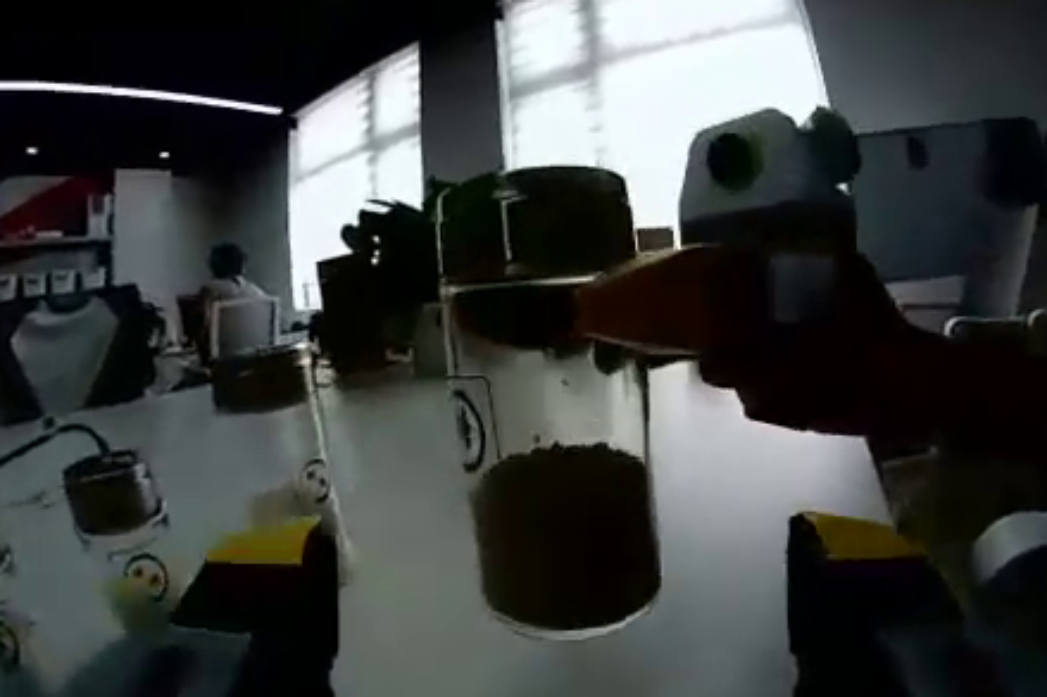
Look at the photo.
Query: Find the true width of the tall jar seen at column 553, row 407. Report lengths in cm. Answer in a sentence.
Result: I'd say 4.7 centimeters.
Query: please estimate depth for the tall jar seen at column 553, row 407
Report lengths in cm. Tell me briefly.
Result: About 11.2 centimeters.
